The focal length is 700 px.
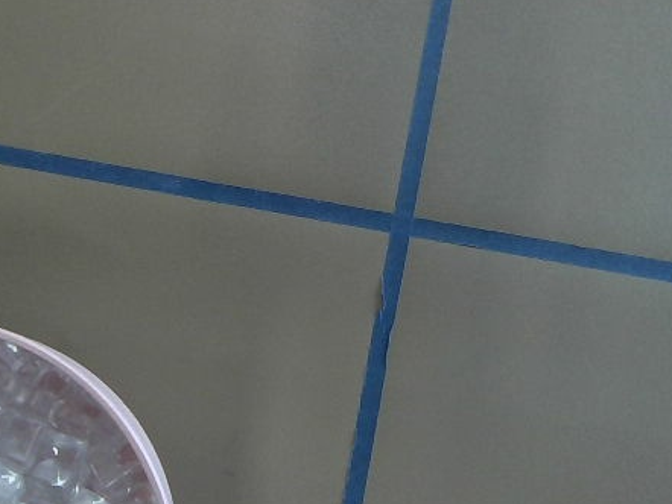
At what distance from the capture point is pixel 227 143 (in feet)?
1.19

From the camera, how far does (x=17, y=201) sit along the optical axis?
0.36m

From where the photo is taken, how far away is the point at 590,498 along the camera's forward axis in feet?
1.18

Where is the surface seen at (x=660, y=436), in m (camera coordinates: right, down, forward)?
(0.161, 0.092, 0.363)

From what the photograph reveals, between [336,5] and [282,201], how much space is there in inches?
4.22

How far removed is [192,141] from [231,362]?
4.57 inches

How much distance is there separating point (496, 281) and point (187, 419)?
17.2 centimetres

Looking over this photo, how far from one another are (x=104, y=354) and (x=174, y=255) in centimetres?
6.2

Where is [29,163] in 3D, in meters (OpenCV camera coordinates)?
(-0.161, -0.047, 0.358)

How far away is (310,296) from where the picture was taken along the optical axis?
1.182 ft

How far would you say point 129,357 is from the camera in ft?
1.17

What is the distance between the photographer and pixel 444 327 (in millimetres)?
362

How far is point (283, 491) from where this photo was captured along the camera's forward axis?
35.5cm

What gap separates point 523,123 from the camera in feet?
1.21

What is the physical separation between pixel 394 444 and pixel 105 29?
26.3cm

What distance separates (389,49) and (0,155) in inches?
8.34

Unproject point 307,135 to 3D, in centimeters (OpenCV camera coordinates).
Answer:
(-1.5, -6.0, 36.4)

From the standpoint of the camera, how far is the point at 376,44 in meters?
0.37
